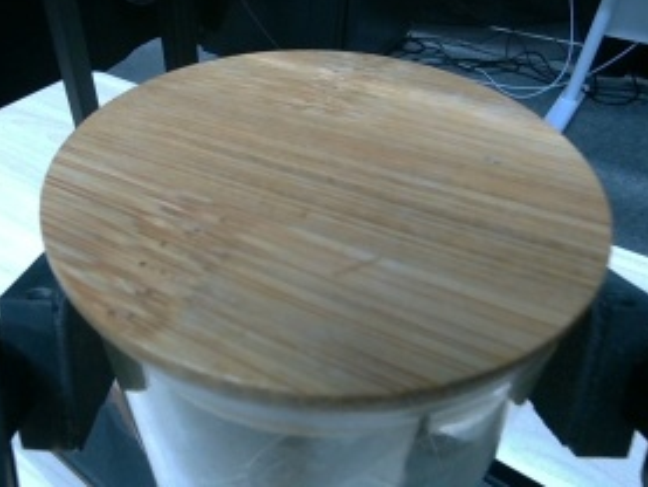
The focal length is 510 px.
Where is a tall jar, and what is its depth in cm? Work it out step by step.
Location: (326, 277)
Opposite edges: (52, 268), (604, 268)
Size in the image = 604 - 52 = 552 px
Physical size ≈ 6.6 cm
Distance from the camera = focal length * physical size / size in the image = 510 * 6.6 / 552 = 6.1 cm
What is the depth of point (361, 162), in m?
0.076
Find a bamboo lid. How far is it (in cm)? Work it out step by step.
Location: (326, 225)
Opposite edges: (43, 229), (609, 229)
Size in the image = 609 - 43 = 566 px
Physical size ≈ 7.3 cm
Distance from the camera = focal length * physical size / size in the image = 510 * 7.3 / 566 = 6.6 cm
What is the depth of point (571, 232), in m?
0.064
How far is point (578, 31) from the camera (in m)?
1.795
